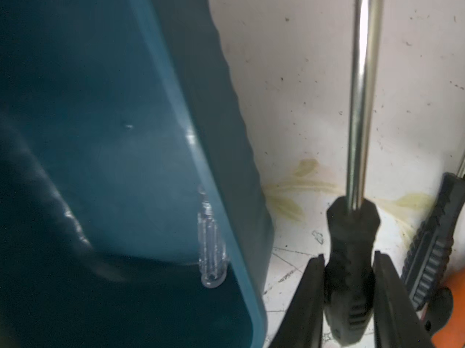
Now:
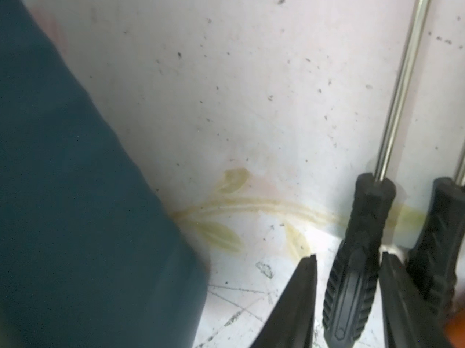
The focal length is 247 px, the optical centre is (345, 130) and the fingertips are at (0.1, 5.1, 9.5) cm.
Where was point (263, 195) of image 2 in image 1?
[325, 180]
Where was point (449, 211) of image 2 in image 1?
[451, 193]
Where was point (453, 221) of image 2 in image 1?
[453, 199]
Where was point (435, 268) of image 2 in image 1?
[439, 231]
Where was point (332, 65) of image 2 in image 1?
[385, 95]
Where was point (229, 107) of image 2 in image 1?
[311, 116]
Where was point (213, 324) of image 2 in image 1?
[271, 279]
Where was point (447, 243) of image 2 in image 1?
[448, 214]
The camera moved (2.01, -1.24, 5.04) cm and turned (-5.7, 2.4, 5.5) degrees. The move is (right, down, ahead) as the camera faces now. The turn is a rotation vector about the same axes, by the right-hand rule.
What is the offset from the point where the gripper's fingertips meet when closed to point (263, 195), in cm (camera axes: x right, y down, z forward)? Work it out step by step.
Same point in image 1: (325, 180)
Lens distortion: small
Without the rotation = (325, 180) rotated by (5.7, -2.4, -5.5) degrees = (319, 157)
Disparity in x = 319 − 263 = 56 px
Pixels from centre = 319 − 345 = -26 px
Depth = (focal length × move right − pixels from centre × move ahead) / disparity = (247 × 2.01 − (-26) × 5.04) / 56 = (496.47 − (-131.04)) / 56 = 627.51 / 56 = 11.2 cm
Right of the camera ≈ -3.7 cm
Down from the camera ≈ 2.7 cm
From the fingertips = (right, down, depth) − fingertips = (-3.7, 2.7, 11.2) − (0.1, 5.1, 9.5) = (-3.8, -2.4, 1.7) cm
Between the fingers? no
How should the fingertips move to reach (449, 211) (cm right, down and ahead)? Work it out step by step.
Same point in image 1: (451, 193)
Lens distortion: small
Without the rotation = (451, 193) rotated by (5.7, -2.4, -5.5) degrees = (441, 157)
Disparity in y = 157 − 211 = -54 px
Pixels from centre = 157 − 130 = 27 px
Depth = (focal length × move down − pixels from centre × move ahead) / disparity = (247 × (-1.24) − 27 × 5.04) / (-54) = (-306.28 − 136.08) / (-54) = -442.36 / (-54) = 8.2 cm
Right of the camera ≈ 3.5 cm
Down from the camera ≈ 2.5 cm
From the fingertips = (right, down, depth) − fingertips = (3.5, 2.5, 8.2) − (0.1, 5.1, 9.5) = (3.4, -2.6, -1.3) cm
Between the fingers? no
